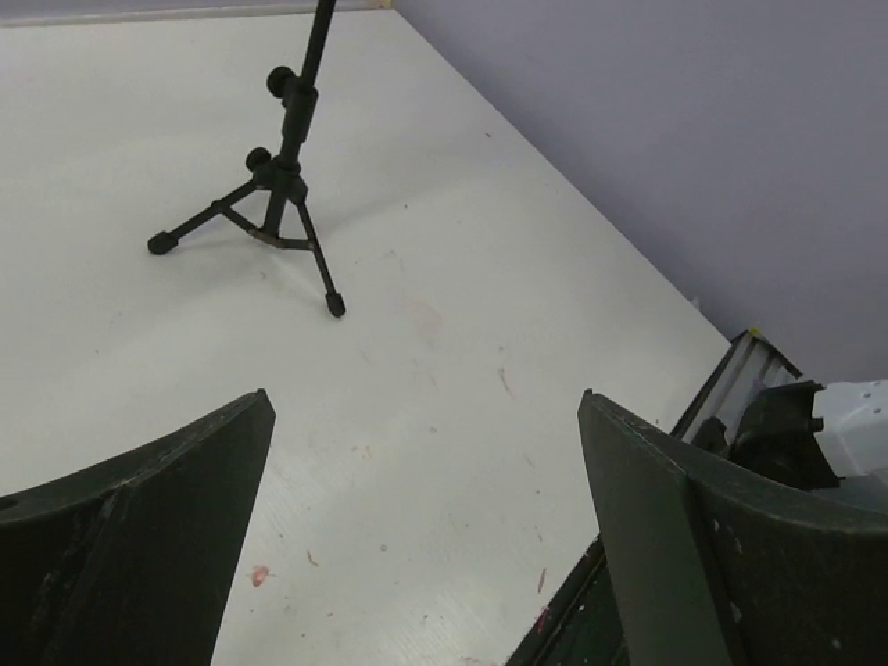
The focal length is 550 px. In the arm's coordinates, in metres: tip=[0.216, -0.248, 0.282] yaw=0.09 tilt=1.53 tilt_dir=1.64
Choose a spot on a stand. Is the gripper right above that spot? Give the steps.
Stand: at (275, 174)
Spot straight below the gripper: (273, 603)
Gap right in the image ~ -0.066 m
Gap up in the image ~ 0.278 m
Image right, in the arm's axes = (cos(yaw), sin(yaw)) = (cos(0.09), sin(0.09)) = (0.996, 0.090)
Image up, in the arm's axes = (-sin(yaw), cos(yaw)) = (-0.090, 0.996)
Move = gap right * image right + gap up * image up = -0.066 * (0.996, 0.090) + 0.278 * (-0.090, 0.996) = (-0.091, 0.271) m
New position = tip + move = (0.216, -0.248) + (-0.091, 0.271) = (0.125, 0.023) m
Length of the move = sqrt((-0.091)**2 + 0.271**2) = 0.286 m
Lined up (within 0.02 m)? 0.286 >= 0.02, so no
